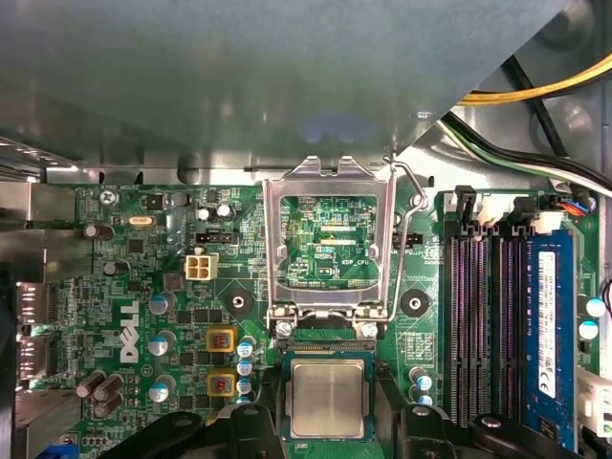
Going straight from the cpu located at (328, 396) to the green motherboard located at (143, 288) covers 9.0 cm.
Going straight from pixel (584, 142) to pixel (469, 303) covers 9.5 cm.
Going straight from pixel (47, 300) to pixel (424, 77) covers 16.6 cm.
